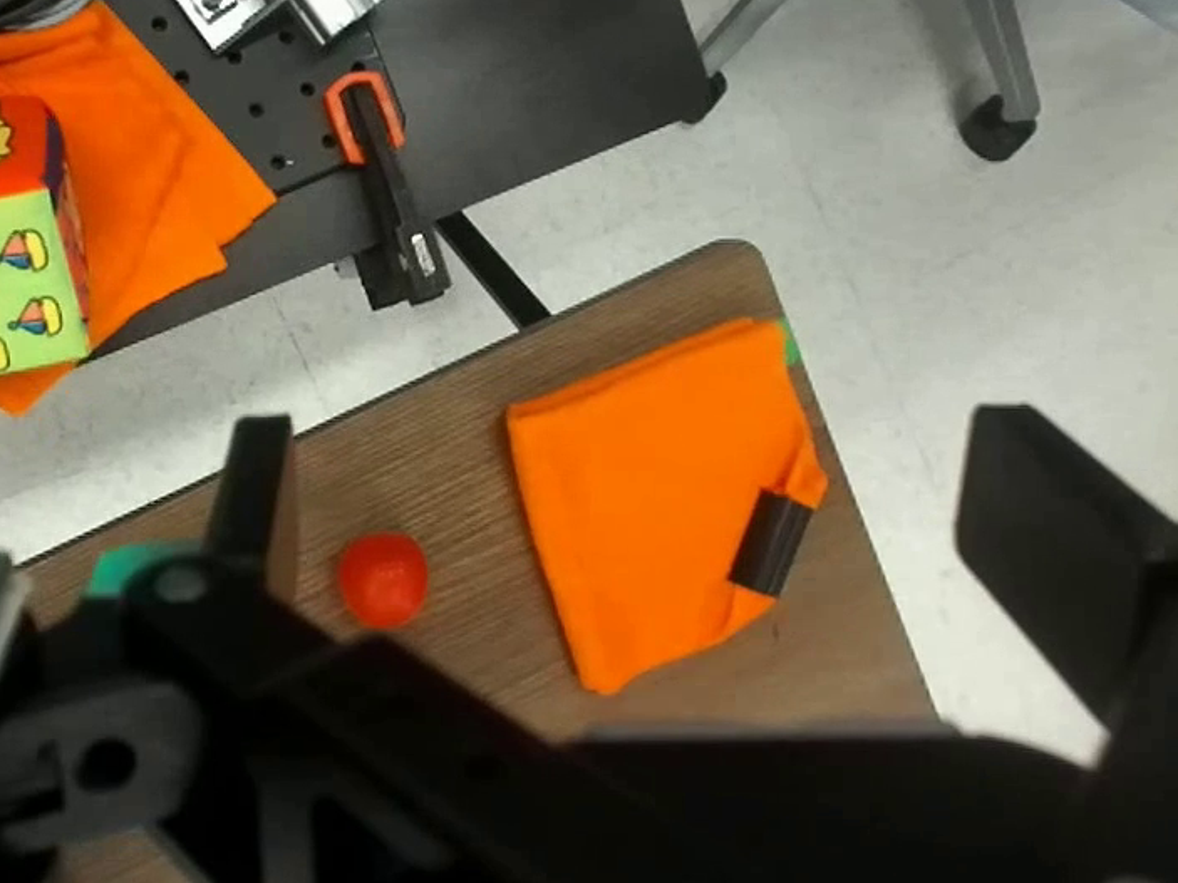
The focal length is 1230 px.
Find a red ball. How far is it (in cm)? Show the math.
Location: (381, 578)
Opposite edges: (334, 580), (428, 580)
Size in pixels = 428 − 334 = 94 px
Actual size ≈ 4.4 cm
Depth = focal length × actual size / size in pixels = 1230 × 4.4 / 94 = 57.6 cm
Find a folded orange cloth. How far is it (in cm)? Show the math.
Location: (657, 510)
Opposite edges: (533, 553), (820, 455)
Size in pixels = √((820 − 533)² + (553 − 455)²) = 303 px
Actual size ≈ 15.7 cm
Depth = focal length × actual size / size in pixels = 1230 × 15.7 / 303 = 63.7 cm
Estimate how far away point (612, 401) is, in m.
0.60
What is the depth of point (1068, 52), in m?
1.49
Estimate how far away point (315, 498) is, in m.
0.59
